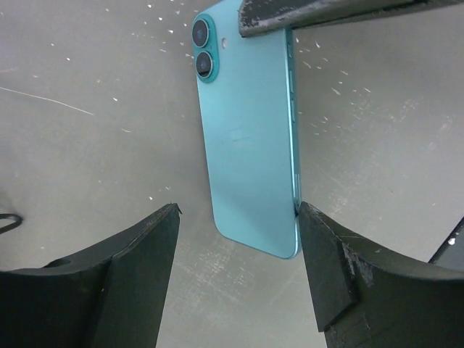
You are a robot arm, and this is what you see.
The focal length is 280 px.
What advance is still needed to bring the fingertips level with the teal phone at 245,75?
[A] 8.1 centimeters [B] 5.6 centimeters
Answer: [B]
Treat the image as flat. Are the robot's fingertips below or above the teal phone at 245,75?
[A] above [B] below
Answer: [B]
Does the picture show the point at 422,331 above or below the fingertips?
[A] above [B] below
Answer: [B]
